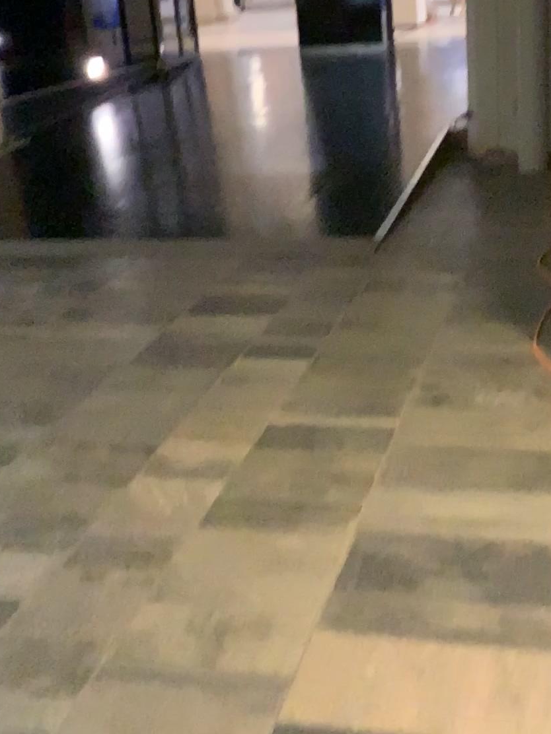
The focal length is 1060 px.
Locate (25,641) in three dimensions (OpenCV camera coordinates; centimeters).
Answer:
(-59, 65, 262)

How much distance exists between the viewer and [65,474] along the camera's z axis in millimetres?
3400

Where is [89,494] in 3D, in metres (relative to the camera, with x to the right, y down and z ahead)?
(-0.55, 0.38, 3.26)

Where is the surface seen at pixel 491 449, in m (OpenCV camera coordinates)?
(0.68, 0.26, 3.32)

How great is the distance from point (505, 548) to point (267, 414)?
110 centimetres

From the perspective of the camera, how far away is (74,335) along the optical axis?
178 inches

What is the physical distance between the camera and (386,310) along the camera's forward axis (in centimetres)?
468

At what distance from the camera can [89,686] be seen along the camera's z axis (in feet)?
7.96

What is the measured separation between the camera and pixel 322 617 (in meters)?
2.57

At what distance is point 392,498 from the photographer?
3074mm

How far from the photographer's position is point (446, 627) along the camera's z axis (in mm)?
2500

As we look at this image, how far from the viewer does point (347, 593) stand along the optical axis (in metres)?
2.65

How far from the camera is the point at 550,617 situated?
8.20 feet
